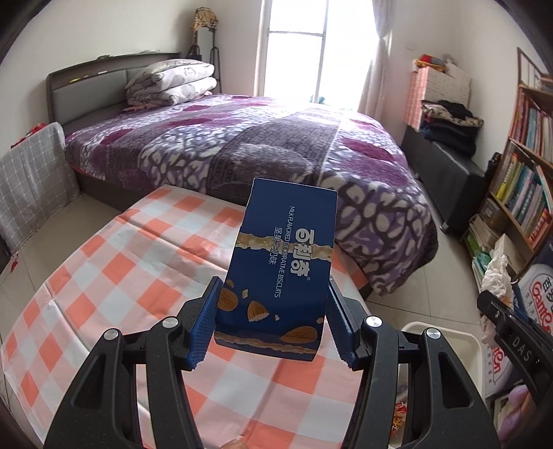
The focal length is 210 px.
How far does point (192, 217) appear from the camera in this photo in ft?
1.384

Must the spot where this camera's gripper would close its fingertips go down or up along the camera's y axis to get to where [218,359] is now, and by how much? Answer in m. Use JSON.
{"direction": "down", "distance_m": 0.129}

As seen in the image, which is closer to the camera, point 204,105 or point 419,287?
point 419,287

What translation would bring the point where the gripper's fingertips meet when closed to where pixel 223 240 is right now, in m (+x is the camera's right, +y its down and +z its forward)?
(-0.087, -0.014, 0.246)

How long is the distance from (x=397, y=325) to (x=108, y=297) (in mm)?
737

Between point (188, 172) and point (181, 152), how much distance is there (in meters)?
0.070

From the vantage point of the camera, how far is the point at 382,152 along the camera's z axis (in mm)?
618

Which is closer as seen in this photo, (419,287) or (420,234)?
(420,234)

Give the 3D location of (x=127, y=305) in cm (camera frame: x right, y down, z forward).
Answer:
(-22.3, 11.8, 25.8)

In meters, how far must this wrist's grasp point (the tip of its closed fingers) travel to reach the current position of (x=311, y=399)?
0.187

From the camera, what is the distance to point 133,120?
94.4 centimetres

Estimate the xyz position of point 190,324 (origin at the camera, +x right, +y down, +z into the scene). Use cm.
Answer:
(-3.2, 3.7, 7.3)

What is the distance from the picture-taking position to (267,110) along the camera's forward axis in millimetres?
1017

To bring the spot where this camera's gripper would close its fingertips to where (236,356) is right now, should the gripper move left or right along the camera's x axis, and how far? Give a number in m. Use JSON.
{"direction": "left", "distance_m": 0.045}

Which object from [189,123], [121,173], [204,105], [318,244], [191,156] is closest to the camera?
[318,244]

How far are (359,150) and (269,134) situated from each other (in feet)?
0.913

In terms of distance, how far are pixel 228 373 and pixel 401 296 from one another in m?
0.646

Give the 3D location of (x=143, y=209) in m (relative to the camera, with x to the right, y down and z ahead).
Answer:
(-0.298, -0.045, 0.426)

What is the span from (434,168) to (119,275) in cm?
162.8

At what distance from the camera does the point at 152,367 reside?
47mm

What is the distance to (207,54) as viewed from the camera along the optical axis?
6.021 ft

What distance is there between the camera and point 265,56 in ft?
6.217

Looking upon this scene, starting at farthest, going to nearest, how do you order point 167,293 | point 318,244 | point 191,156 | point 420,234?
point 191,156 → point 420,234 → point 167,293 → point 318,244

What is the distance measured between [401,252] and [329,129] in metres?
0.579

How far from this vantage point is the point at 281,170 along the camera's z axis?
45.1 centimetres

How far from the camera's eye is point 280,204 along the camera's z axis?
124 mm

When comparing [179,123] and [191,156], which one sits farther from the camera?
[179,123]
